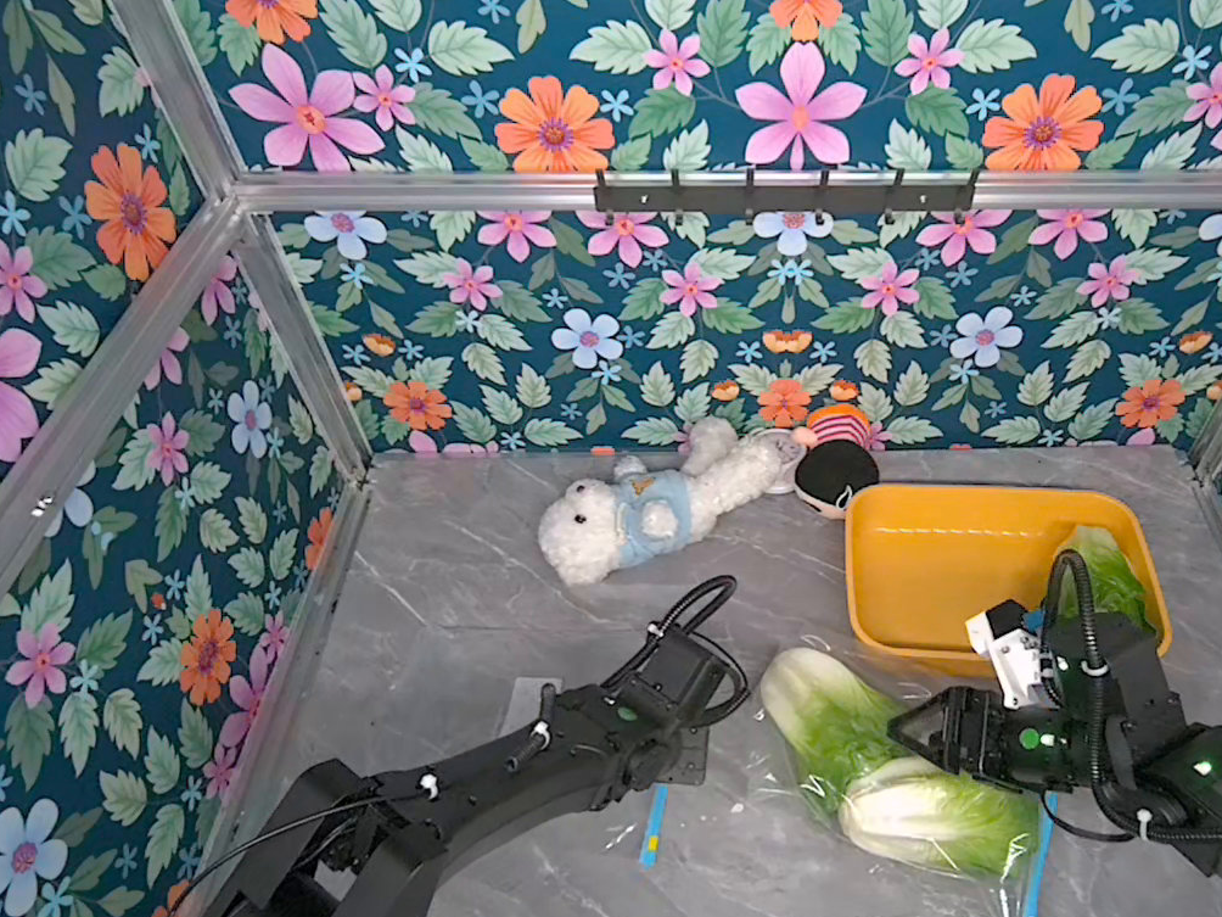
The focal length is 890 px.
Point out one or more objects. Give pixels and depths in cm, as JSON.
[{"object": "black striped plush toy", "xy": [836, 458], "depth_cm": 113.4}, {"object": "white plush bunny blue shirt", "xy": [588, 530], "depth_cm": 104.0}]
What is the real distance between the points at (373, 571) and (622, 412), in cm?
37.9
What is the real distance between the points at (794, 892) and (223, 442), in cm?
76.9
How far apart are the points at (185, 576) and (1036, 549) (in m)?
0.966
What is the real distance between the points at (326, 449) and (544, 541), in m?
0.378
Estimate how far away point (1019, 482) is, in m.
1.207
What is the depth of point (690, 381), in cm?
117.1
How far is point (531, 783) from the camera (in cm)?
55.0
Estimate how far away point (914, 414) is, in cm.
122.1
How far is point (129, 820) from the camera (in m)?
0.830
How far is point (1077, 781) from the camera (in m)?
0.643
